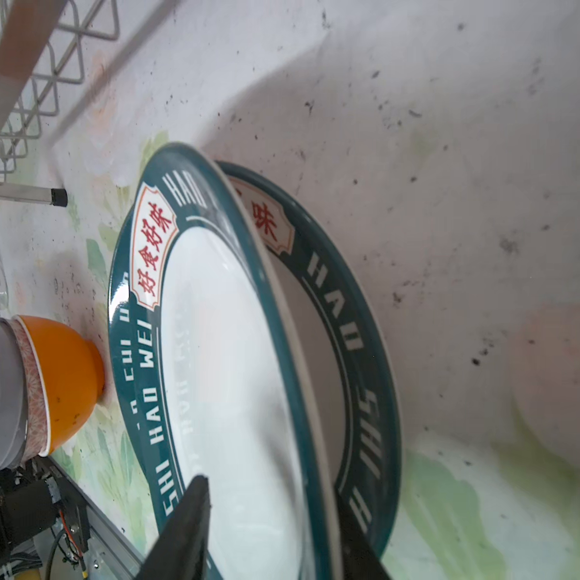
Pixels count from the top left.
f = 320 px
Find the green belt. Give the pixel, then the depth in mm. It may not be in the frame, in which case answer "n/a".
n/a
Sideways move to line up with the orange bowl seen at (64, 376), please. (in mm)
It may not be in the frame, in which case answer "n/a".
154 millimetres left
